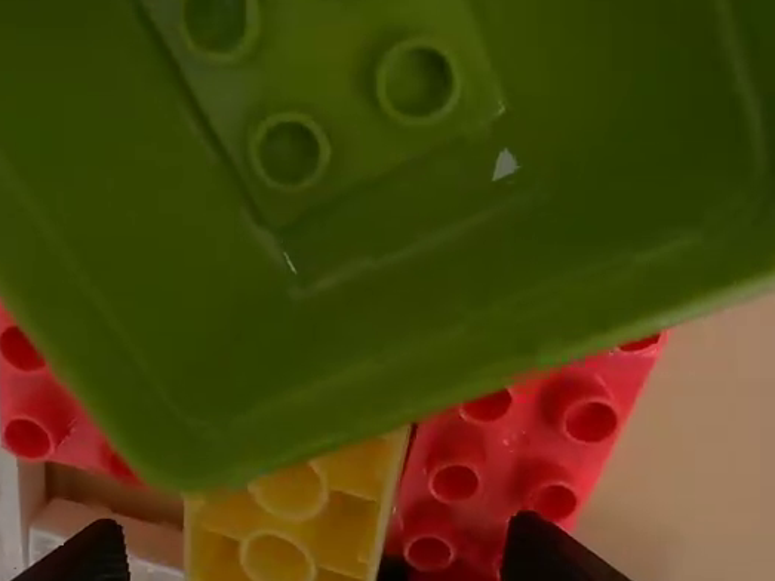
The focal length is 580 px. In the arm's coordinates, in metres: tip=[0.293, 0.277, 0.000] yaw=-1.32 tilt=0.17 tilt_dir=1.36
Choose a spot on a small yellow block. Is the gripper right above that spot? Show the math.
Small yellow block: at (279, 555)
Spot straight below the gripper: (316, 547)
Error right in the image ≈ -0.006 m
Error up in the image ≈ 0.002 m
Image right, in the arm's axes = (cos(yaw), sin(yaw)) = (cos(-1.32), sin(-1.32)) = (0.248, -0.969)
Image up, in the arm's axes = (-sin(yaw), cos(yaw)) = (0.969, 0.248)
Move = error right · image right + error up · image up = -0.006 · (0.248, -0.969) + 0.002 · (0.969, 0.248) = (0.000, 0.006) m
New position = tip + move = (0.293, 0.277) + (0.000, 0.006) = (0.293, 0.283) m
Distance to move = √(0.000² + 0.006²) = 0.006 m
Lined up (within 0.02 m)? 0.006 < 0.02, so yes
